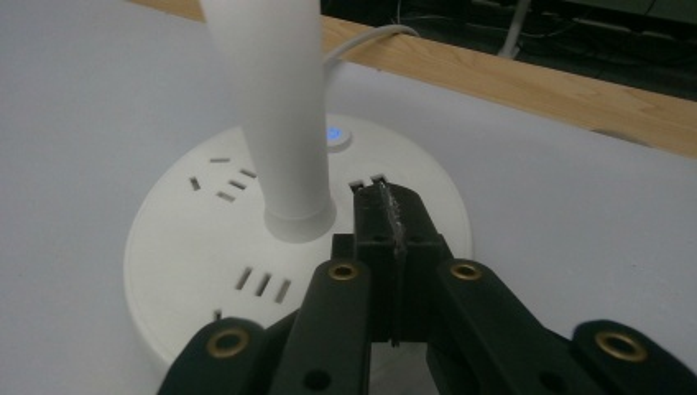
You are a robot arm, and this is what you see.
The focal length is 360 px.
Looking at this photo, is point (170, 120) farther from the camera than the small blue light at (334, 134)? Write 1 for yes and 0 for no.
Answer:
1
which one is more distant the stem at (272, 106) or the flat white disc at (206, 247)
Answer:
the flat white disc
Tell me if point (33, 58) is farther away than point (18, 246). Write 1 for yes and 0 for no.
Answer:
1
Which is closest to the camera between point (296, 206) and point (332, 265)?
Answer:
point (332, 265)
